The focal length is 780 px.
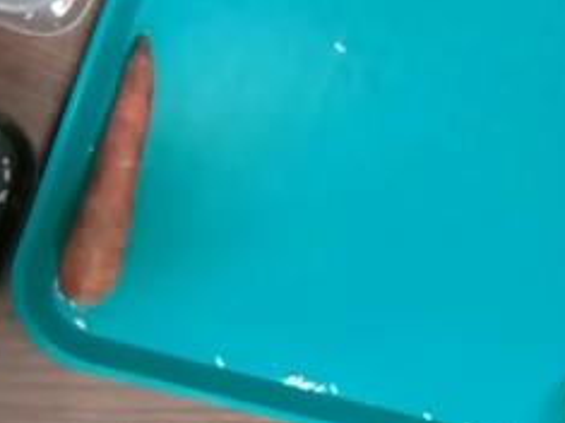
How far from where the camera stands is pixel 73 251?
1.237ft

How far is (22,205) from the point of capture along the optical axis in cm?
38.6

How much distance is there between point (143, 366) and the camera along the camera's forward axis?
407 mm

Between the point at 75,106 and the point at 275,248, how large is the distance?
12.0cm

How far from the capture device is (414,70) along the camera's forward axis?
16.73 inches

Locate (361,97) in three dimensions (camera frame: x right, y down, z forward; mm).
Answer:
(43, -61, 421)

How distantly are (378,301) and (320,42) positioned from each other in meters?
0.15

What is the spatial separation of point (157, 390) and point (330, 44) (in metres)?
0.20

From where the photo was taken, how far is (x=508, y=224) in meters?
0.45

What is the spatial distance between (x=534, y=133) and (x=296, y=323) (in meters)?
0.18

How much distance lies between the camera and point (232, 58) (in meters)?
0.40

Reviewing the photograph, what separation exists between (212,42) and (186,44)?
13 millimetres

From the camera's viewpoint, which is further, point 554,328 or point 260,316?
point 554,328

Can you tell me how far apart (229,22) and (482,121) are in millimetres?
150

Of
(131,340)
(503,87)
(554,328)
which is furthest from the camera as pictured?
(554,328)

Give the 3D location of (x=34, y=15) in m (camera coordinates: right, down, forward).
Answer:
(-0.107, -0.087, 0.374)

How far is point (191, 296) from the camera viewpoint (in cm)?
41.5

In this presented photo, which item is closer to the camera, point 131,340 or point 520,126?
point 131,340

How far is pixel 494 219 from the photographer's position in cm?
45.0

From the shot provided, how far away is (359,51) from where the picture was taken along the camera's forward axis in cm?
41.7

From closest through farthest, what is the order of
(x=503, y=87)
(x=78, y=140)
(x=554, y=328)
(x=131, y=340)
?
(x=78, y=140)
(x=131, y=340)
(x=503, y=87)
(x=554, y=328)

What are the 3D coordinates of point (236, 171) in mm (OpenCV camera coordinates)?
(-21, -20, 411)

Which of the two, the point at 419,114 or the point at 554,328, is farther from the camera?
the point at 554,328
